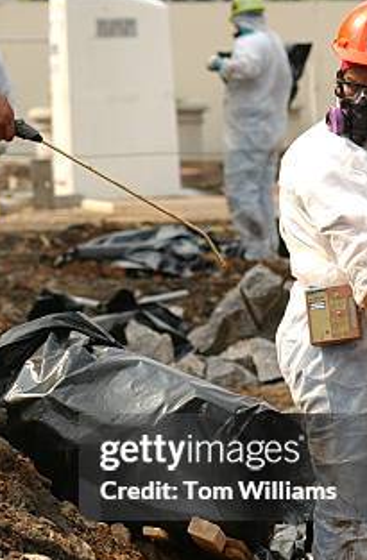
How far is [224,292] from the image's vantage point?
15439 mm

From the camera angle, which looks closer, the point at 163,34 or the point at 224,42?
the point at 163,34

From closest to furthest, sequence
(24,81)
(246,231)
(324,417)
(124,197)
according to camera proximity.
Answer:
(324,417) < (246,231) < (124,197) < (24,81)

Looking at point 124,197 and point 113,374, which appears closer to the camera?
point 113,374

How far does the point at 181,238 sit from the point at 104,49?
10.4 metres

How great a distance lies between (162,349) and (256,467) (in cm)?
465

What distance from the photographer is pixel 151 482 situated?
22.4 feet

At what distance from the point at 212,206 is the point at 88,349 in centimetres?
1781

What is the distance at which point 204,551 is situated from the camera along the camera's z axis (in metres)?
6.85

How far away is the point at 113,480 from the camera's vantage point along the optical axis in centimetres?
694

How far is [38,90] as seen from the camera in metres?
35.7

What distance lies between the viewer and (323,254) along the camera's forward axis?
21.0 feet

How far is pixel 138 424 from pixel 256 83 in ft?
37.4

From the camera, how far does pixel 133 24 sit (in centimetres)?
2735

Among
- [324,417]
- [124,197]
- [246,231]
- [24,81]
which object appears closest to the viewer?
[324,417]

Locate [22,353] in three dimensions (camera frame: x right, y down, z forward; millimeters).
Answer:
(-505, 230, 7614)

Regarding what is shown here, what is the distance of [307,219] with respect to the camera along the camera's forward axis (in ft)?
21.1

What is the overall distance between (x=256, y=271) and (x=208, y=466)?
262 inches

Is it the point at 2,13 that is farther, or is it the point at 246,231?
the point at 2,13

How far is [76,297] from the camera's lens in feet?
44.8

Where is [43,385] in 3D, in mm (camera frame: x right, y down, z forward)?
(-415, 314, 7220)

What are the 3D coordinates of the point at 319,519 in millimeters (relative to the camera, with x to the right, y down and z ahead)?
(366, 645, 6532)
